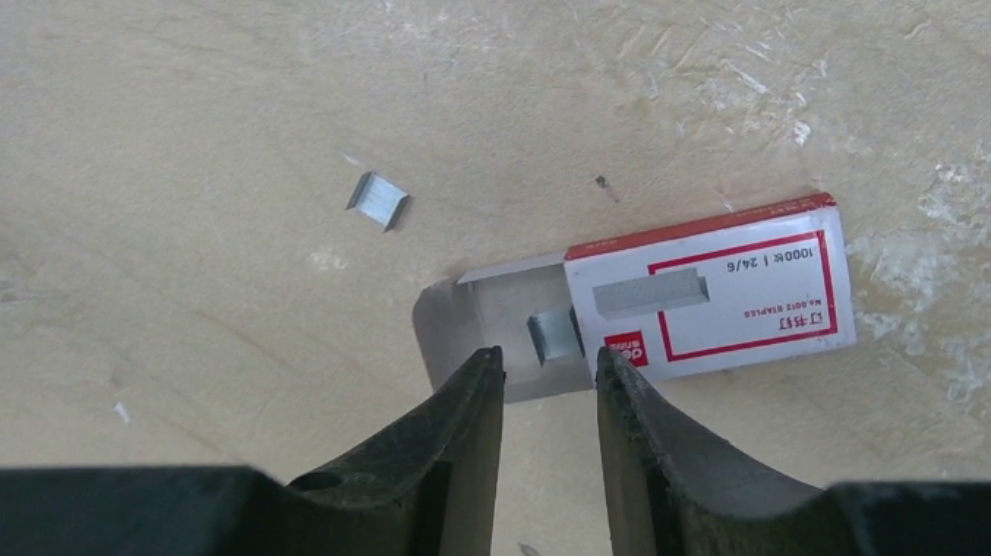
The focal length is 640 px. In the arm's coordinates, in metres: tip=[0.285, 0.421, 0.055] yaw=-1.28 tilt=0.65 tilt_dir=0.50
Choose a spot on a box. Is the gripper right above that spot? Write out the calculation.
Box: pixel (712, 294)
Where the gripper would land: (564, 358)
Offset right in the image ≈ 0.039 m
Offset up in the image ≈ 0.022 m
Image right, in the arm's axes = (cos(yaw), sin(yaw)) = (cos(-1.28), sin(-1.28)) = (0.287, -0.958)
Image up, in the arm's axes = (-sin(yaw), cos(yaw)) = (0.958, 0.287)
Move = offset right × image right + offset up × image up = 0.039 × (0.287, -0.958) + 0.022 × (0.958, 0.287) = (0.032, -0.031) m
New position = tip + move = (0.285, 0.421) + (0.032, -0.031) = (0.317, 0.390) m
Length of the move = √(0.032² + (-0.031)²) = 0.045 m
Lined up (within 0.02 m)? 0.045 ≥ 0.02, so no
